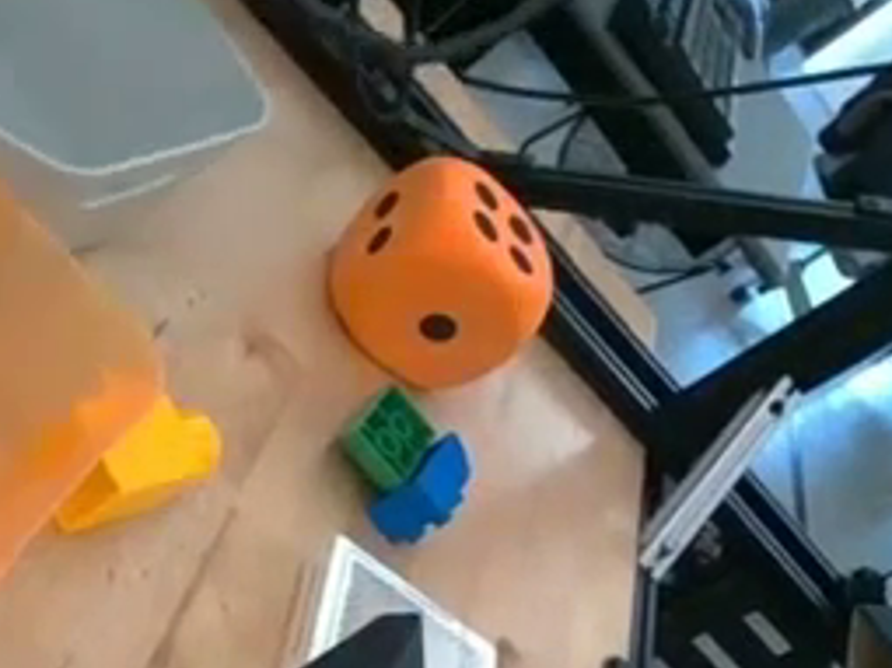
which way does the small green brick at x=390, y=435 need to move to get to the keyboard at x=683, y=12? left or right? Right
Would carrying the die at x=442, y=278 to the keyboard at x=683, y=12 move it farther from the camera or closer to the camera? Farther
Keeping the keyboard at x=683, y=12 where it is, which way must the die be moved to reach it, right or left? Right
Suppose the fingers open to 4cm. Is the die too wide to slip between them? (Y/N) Y
